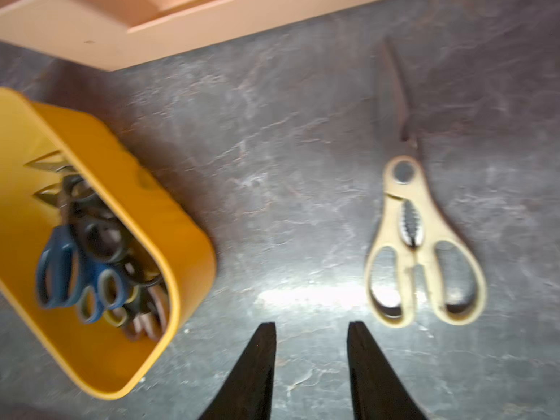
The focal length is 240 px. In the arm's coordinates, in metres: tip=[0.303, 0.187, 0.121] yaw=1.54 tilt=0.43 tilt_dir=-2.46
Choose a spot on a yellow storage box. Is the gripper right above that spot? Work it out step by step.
Yellow storage box: at (96, 368)
Spot straight below the gripper: (348, 246)
Error right in the picture ≈ -0.222 m
Error up in the picture ≈ -0.115 m
Picture right, in the arm's axes = (cos(yaw), sin(yaw)) = (cos(1.54), sin(1.54)) = (0.031, 1.000)
Picture up, in the arm's axes = (-sin(yaw), cos(yaw)) = (-1.000, 0.031)
Move = error right × picture right + error up × picture up = -0.222 × (0.031, 1.000) + (-0.115) × (-1.000, 0.031) = (0.108, -0.226) m
Goal = tip + move = (0.303, 0.187) + (0.108, -0.226) = (0.411, -0.039) m
Distance to move = √(0.108² + (-0.226)²) = 0.250 m
Lined up (within 0.02 m)? 0.250 ≥ 0.02, so no
